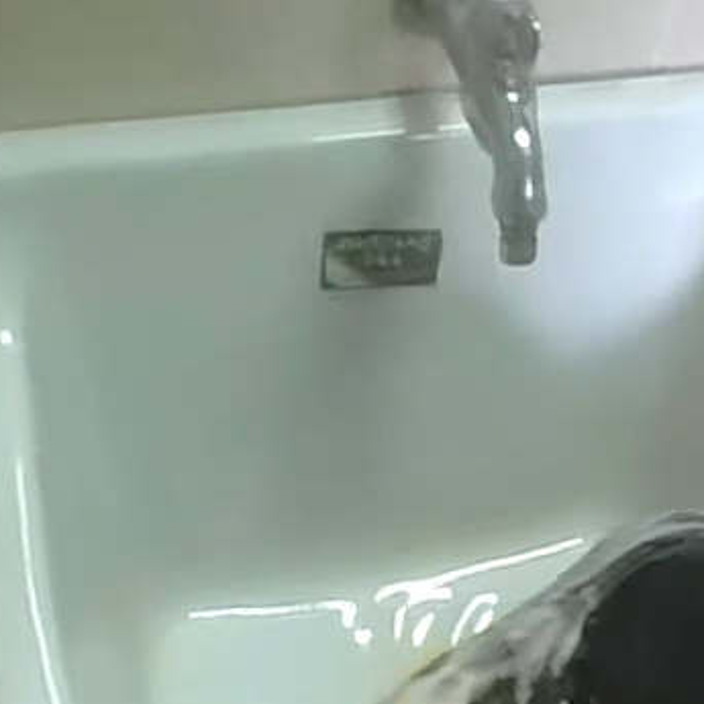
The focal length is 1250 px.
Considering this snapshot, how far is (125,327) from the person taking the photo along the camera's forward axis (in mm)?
615

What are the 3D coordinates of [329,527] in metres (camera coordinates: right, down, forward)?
(-0.012, 0.097, 0.704)

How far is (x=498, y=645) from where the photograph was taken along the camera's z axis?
384 mm

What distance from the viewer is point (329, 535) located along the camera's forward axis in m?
0.70

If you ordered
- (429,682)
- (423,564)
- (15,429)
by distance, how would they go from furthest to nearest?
(423,564) > (15,429) > (429,682)

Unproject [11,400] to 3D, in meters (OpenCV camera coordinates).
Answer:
(-0.148, 0.021, 0.569)

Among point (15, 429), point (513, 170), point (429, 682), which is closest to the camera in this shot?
point (429, 682)

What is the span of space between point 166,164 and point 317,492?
0.665ft

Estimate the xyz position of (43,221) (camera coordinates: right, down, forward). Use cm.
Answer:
(-13.7, -5.9, 58.2)

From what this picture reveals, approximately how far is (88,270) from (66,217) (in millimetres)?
27

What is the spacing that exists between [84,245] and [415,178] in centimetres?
16.2

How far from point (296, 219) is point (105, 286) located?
9.6 cm

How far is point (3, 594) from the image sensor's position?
520mm

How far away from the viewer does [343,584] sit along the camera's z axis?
723 mm

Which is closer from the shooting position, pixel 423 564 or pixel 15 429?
pixel 15 429

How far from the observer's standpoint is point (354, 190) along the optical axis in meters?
0.62

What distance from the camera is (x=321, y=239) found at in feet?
2.06

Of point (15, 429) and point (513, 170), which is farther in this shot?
point (15, 429)

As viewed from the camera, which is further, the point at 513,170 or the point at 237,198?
the point at 237,198

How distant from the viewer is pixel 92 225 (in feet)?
1.94

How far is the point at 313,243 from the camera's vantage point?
629 mm

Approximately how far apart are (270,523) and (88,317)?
0.518ft

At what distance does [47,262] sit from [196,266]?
0.07m
